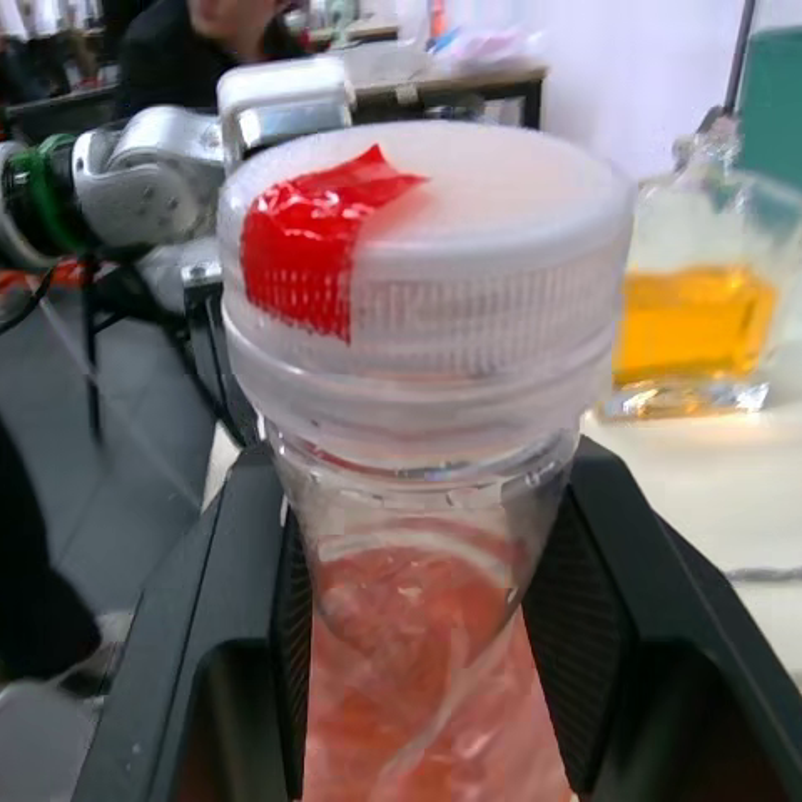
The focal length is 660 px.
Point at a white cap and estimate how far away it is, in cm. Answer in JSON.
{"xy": [461, 380], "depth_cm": 5.6}
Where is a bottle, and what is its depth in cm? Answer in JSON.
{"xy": [423, 418], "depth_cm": 5.8}
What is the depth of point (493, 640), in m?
0.078
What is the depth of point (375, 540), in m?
0.068
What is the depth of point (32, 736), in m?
0.355
